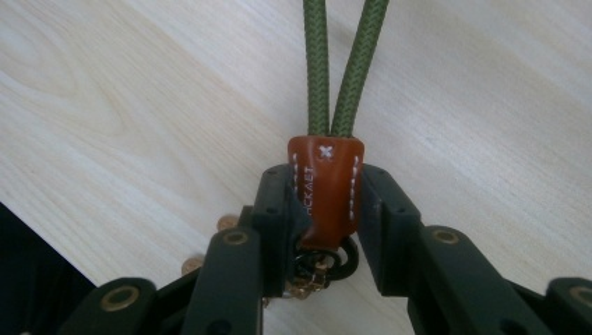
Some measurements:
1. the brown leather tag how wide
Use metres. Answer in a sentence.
Width-wise, the brown leather tag comes in at 0.018 meters.
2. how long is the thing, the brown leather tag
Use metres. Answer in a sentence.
The longest measurement of the brown leather tag is around 0.032 meters.
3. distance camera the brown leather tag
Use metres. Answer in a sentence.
Judging by eye, the brown leather tag is 0.084 meters from the camera.
